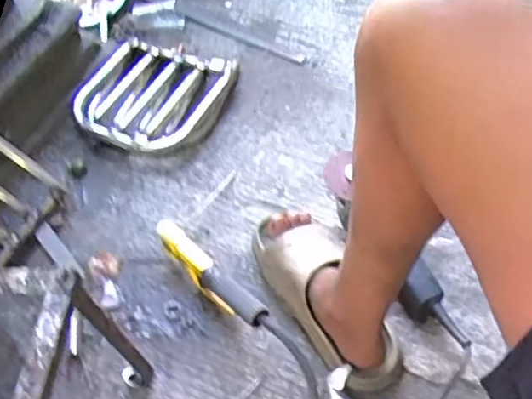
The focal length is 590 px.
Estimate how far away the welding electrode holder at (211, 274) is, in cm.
84.6
